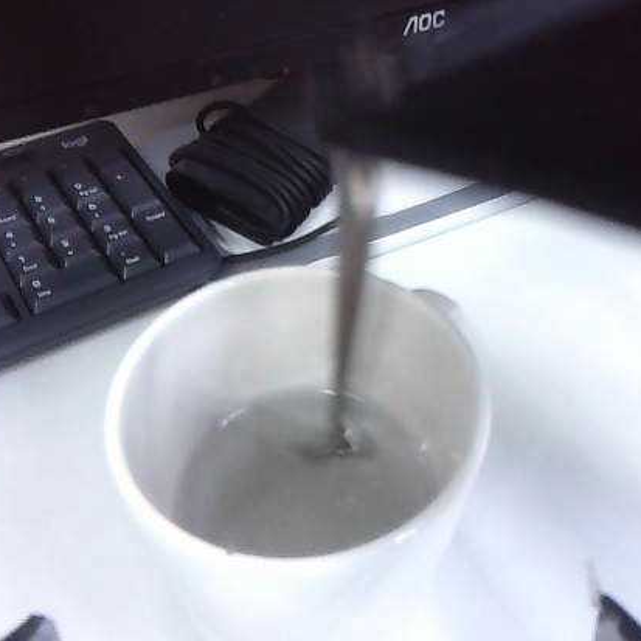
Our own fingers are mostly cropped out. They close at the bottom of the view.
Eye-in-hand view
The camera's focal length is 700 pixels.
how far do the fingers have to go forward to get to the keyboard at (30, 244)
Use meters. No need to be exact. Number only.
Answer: 0.23
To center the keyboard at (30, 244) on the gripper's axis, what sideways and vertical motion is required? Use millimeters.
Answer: 153 left, 34 down
